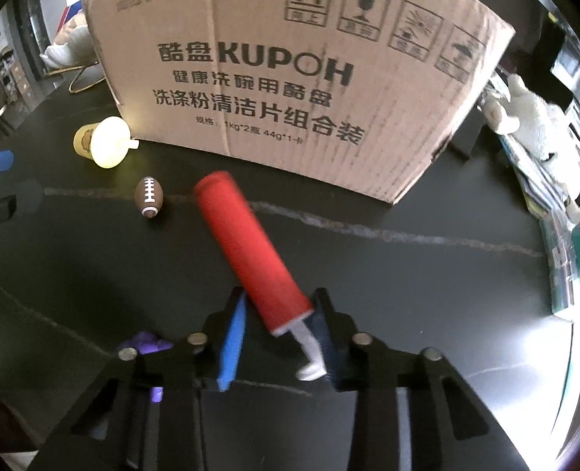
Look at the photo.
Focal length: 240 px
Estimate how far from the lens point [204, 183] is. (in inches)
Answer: 5.3 inches
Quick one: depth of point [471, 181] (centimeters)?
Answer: 19.8 centimeters
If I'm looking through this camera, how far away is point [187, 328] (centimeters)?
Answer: 11.7 centimeters
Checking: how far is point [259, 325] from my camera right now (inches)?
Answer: 4.9 inches
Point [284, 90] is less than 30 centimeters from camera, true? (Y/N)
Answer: Y
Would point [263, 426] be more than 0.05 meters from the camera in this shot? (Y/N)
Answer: Y
